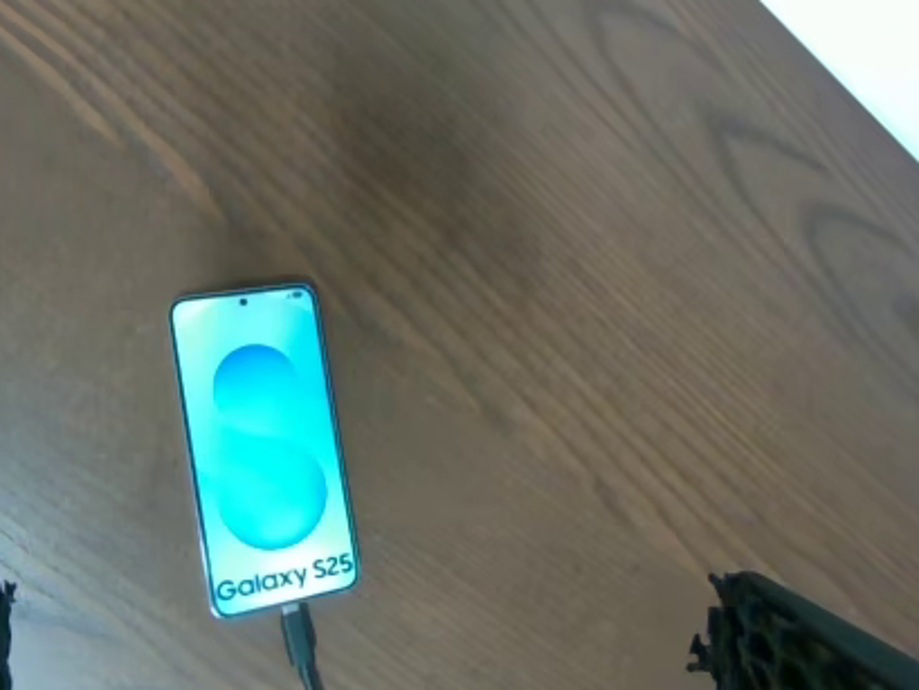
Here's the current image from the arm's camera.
Along where the gripper points, the separation between its tips and the phone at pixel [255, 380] is 22.7 cm.
The left/right displacement of the phone relative to the tool tip is 4.7 cm to the left.
